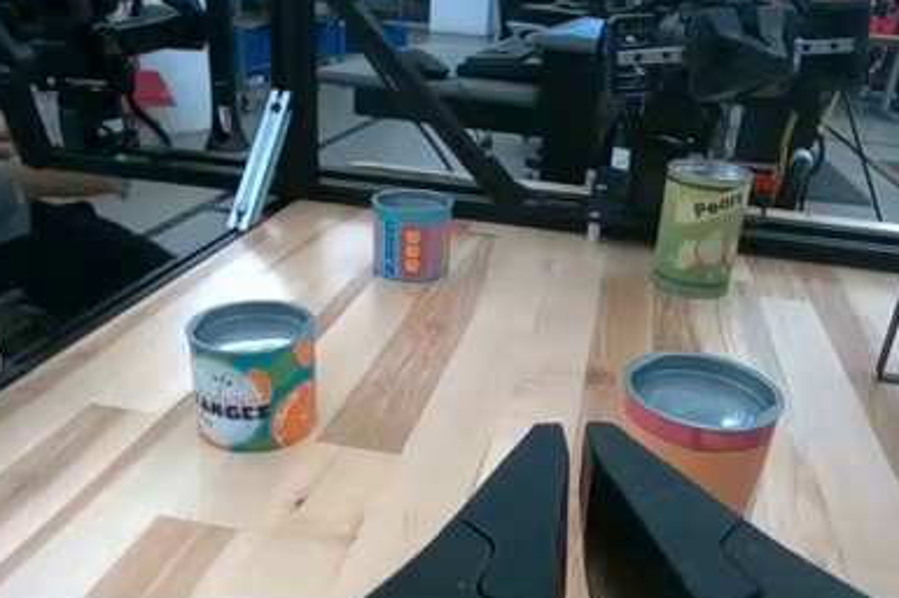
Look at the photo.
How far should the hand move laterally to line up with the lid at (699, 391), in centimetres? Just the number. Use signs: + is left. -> -7
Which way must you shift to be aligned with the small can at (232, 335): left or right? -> left
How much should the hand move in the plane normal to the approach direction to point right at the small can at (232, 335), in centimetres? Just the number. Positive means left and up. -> [16, -9]
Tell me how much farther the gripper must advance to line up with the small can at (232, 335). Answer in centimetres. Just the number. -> 28
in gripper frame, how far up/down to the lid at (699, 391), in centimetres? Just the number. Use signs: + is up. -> -8
